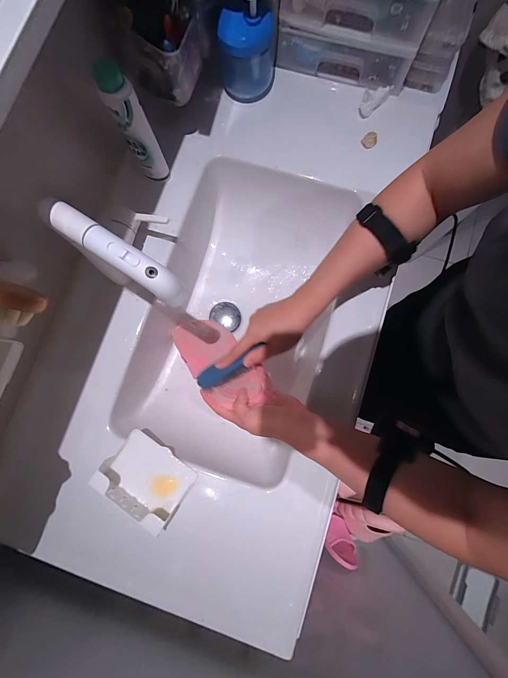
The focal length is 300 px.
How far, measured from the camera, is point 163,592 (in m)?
0.42

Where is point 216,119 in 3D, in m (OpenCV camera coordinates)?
(-0.068, -0.398, 0.538)

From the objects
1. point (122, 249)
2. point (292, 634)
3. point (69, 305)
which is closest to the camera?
point (122, 249)

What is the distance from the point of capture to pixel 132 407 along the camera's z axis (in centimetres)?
52.1

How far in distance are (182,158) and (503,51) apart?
602 millimetres

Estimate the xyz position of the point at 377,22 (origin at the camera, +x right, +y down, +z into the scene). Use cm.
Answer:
(19.1, -48.9, 45.9)

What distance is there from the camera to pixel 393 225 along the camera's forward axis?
0.34 meters

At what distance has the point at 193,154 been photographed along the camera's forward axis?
0.53m

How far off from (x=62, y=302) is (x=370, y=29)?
2.150 ft

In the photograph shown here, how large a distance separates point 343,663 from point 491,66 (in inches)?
46.99

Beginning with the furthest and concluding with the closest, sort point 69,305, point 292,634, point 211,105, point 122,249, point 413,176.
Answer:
point 211,105, point 69,305, point 292,634, point 413,176, point 122,249

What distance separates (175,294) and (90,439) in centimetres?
31.1

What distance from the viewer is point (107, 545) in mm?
437

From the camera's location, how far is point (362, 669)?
58.8 cm

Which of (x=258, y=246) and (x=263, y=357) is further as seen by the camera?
(x=258, y=246)

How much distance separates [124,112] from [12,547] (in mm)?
626

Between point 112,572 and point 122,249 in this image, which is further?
point 112,572

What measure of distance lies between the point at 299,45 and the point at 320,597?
115.5 cm

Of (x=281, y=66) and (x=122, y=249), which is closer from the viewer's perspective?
(x=122, y=249)

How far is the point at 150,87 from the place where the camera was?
45.0 centimetres

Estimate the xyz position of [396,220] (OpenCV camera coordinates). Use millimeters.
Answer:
(163, -135, 339)

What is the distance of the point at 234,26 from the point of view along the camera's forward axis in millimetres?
445

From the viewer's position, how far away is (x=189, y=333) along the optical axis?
55.8 cm
